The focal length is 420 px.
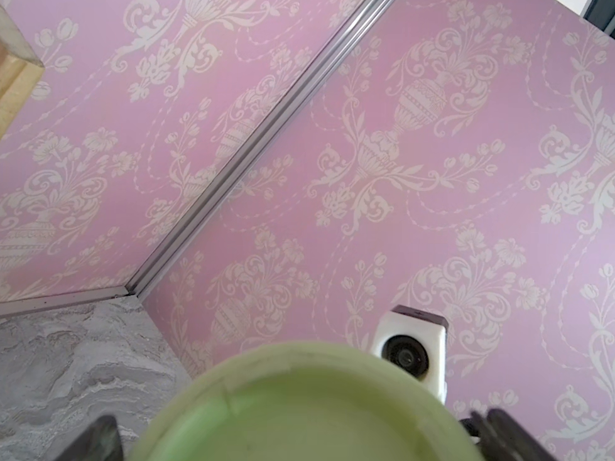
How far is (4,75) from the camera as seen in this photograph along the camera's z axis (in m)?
0.140

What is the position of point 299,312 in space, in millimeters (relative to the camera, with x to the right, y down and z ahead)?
(-16, 148, 849)

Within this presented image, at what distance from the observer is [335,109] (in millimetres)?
830

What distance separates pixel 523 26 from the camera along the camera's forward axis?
2.364ft

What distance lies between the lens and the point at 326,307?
83.1cm

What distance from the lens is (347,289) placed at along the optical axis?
81.8cm

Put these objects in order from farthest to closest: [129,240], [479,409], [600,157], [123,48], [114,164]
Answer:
[129,240]
[479,409]
[600,157]
[114,164]
[123,48]

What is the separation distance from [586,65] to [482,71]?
0.523ft

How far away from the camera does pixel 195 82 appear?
2.075 ft

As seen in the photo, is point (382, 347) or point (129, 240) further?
point (129, 240)

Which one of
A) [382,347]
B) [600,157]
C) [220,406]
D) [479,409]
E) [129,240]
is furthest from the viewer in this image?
[129,240]

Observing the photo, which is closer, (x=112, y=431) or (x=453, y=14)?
(x=112, y=431)

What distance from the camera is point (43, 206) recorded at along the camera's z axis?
595 millimetres

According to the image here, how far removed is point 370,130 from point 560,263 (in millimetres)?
386

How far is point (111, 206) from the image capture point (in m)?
0.704

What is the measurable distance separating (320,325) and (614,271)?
0.495 m

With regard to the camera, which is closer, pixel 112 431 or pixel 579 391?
pixel 112 431

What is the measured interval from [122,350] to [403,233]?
54.7 cm

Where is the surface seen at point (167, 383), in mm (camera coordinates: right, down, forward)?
(-258, 260, 801)

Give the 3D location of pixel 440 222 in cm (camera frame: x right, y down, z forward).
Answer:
(23.7, -1.7, 76.3)

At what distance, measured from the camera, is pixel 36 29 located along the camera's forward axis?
412mm

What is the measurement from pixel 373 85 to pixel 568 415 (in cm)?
61.5

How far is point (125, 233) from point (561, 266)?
76.0 cm
